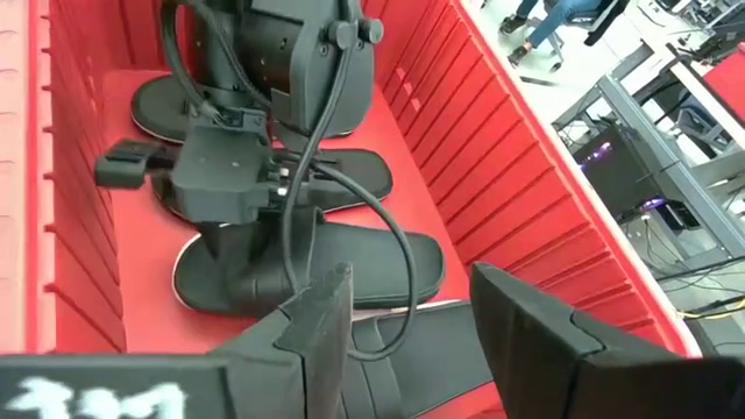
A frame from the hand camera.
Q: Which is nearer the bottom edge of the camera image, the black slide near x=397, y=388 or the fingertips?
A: The black slide near x=397, y=388
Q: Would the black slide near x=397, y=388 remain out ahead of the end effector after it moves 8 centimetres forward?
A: Yes
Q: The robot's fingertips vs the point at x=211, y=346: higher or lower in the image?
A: Higher
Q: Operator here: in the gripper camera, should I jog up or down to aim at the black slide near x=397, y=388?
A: Down
